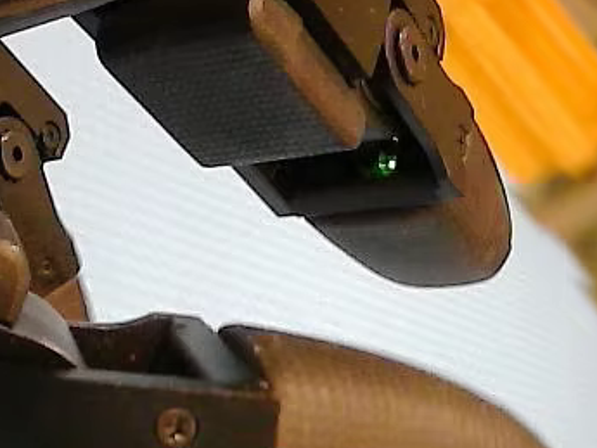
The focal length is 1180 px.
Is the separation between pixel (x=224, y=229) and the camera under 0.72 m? yep
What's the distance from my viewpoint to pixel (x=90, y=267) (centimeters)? 28.9 cm
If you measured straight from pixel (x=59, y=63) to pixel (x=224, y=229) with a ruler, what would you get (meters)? 0.069 m
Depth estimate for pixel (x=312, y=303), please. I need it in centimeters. 35.4 cm
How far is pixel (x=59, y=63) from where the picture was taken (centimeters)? 32.8 cm
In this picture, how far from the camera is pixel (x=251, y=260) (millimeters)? 343 mm
